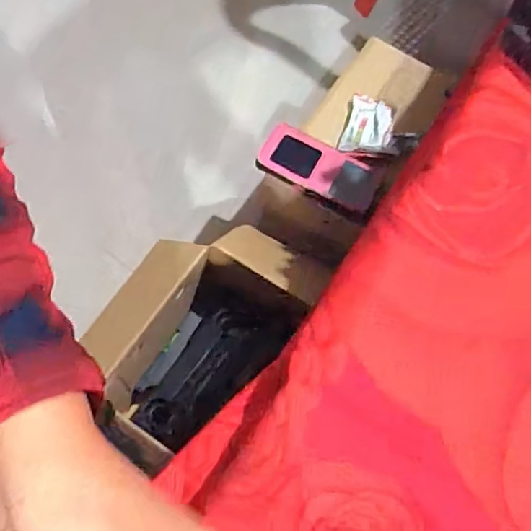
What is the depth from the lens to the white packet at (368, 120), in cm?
83.6
